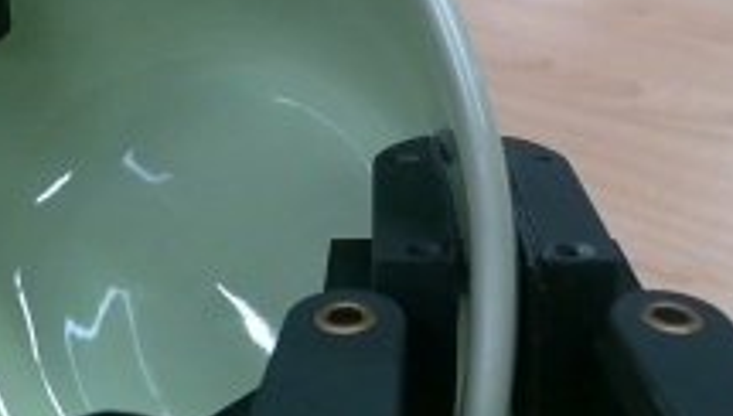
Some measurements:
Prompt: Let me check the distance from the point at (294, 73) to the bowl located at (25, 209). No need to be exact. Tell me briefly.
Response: Roughly 0.07 metres in a straight line.

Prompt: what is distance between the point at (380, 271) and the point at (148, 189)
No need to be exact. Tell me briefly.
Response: Roughly 0.10 metres.

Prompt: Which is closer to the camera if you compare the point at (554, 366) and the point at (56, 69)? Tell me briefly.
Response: Looks like the point at (554, 366).

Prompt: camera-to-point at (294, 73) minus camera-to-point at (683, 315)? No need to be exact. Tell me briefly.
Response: Close to 0.08 metres.

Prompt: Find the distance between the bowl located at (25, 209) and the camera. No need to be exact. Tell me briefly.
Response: About 0.17 metres from the camera.

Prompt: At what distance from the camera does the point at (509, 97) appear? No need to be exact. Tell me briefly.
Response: Maybe 0.32 metres.

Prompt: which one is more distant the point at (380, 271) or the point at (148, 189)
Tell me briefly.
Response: The point at (148, 189), I'd say.

